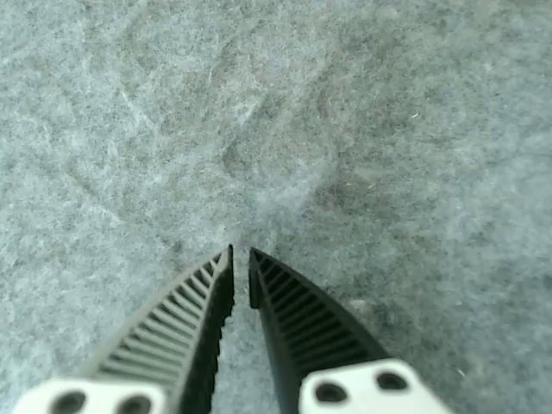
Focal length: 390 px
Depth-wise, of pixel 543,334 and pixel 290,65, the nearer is pixel 543,334.
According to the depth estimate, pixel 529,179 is fourteen centimetres from the camera.
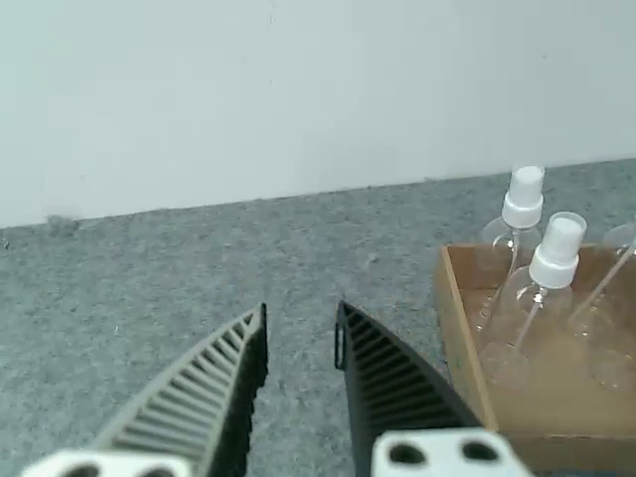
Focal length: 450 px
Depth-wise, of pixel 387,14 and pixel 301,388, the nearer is pixel 301,388.
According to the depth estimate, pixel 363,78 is forty-nine centimetres from the camera.
